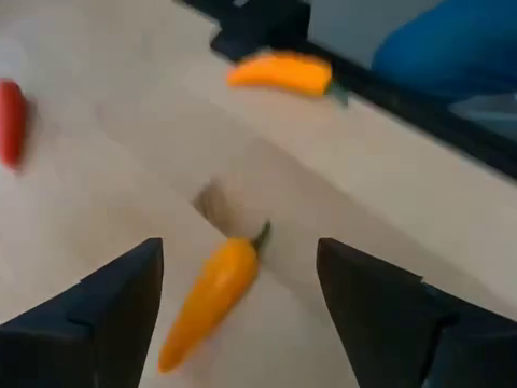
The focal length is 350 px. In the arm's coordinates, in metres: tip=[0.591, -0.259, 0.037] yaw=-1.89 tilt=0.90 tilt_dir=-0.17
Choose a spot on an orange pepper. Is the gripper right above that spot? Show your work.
Orange pepper: pixel (209, 290)
Going straight down, the gripper lands at: (250, 277)
Gap right in the image ≈ -0.014 m
Gap up in the image ≈ -0.005 m
Image right, in the arm's axes = (cos(yaw), sin(yaw)) = (cos(-1.89), sin(-1.89)) = (-0.314, -0.949)
Image up, in the arm's axes = (-sin(yaw), cos(yaw)) = (0.949, -0.314)
Move = gap right × image right + gap up × image up = -0.014 × (-0.314, -0.949) + (-0.005) × (0.949, -0.314) = (0.000, 0.015) m
Goal = tip + move = (0.591, -0.259) + (0.000, 0.015) = (0.591, -0.244) m
Length of the move = √(0.000² + 0.015²) = 0.015 m
Lined up (within 0.02 m)? 0.015 < 0.02, so yes
